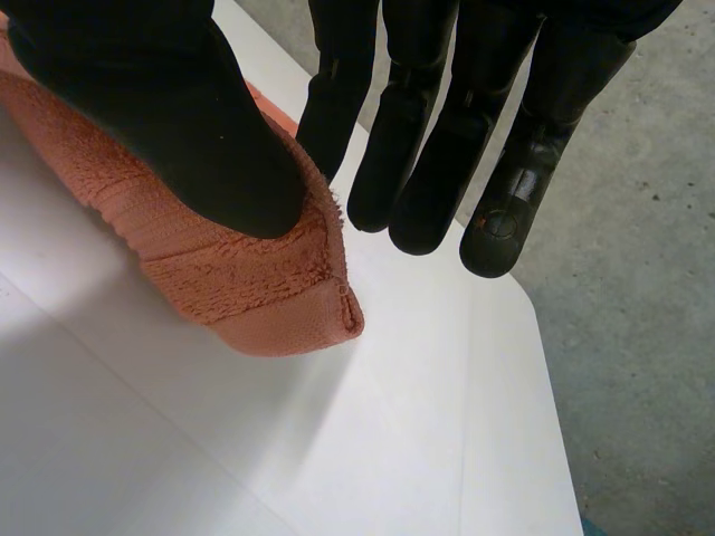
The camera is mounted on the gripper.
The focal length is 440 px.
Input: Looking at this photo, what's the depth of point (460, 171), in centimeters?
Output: 13.2 cm
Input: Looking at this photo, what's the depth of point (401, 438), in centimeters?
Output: 23.4 cm
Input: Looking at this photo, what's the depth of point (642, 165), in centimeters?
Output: 55.9 cm
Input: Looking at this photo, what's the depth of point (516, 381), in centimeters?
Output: 39.9 cm
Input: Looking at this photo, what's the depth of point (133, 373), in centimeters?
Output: 15.7 cm
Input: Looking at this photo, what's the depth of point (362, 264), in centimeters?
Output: 32.8 cm
